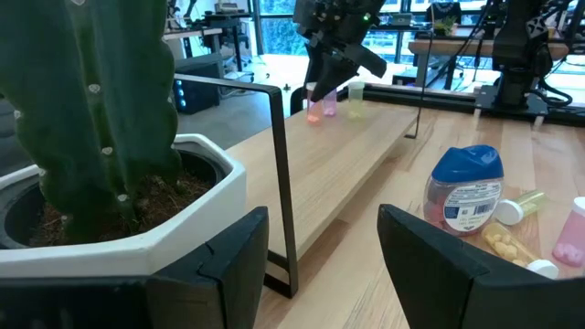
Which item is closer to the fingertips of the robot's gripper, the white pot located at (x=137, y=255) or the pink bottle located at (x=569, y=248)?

white pot

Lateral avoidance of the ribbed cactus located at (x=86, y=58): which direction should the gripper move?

right

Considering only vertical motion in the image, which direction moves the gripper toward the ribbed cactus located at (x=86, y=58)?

up

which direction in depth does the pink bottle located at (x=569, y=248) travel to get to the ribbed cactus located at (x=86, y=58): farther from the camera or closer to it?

closer

